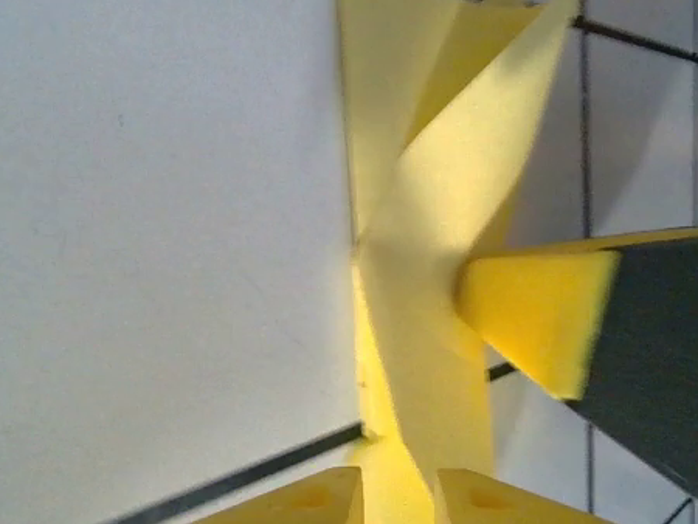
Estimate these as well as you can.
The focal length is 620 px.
1. I'm trying to tell which is farther from the camera, the spot at (x=563, y=193) or the spot at (x=307, y=121).
spot at (x=563, y=193)
2. does the spot at (x=483, y=59) sit closer to the lens than the spot at (x=571, y=210) does
(yes/no)
Yes
3. Camera distance of the spot at (x=380, y=499) (inches)? Leave out the unit.
5.4
4. Estimate how far the spot at (x=571, y=210) lies from the spot at (x=563, y=193) in the physical scene. Measure in inches. Leave out the unit.
0.3
5. I need to know if the spot at (x=304, y=261) is closer than 3.3 in to the camera. (yes/no)
No
